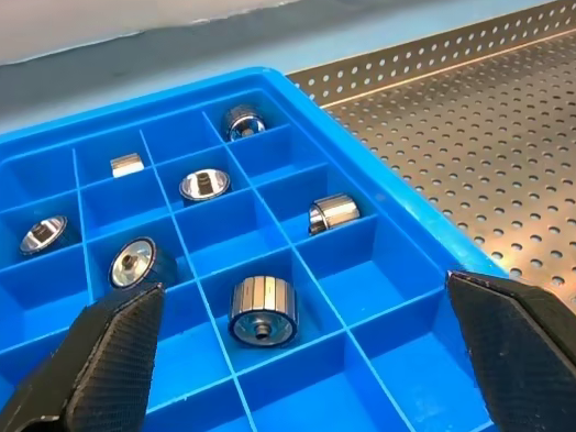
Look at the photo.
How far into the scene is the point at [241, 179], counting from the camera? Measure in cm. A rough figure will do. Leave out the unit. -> 27
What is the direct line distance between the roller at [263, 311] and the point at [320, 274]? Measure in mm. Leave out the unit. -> 56
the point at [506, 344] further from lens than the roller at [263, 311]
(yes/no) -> no
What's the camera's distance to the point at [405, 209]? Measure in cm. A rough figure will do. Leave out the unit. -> 20
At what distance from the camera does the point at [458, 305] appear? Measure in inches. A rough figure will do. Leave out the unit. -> 4
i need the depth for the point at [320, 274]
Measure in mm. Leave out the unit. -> 235
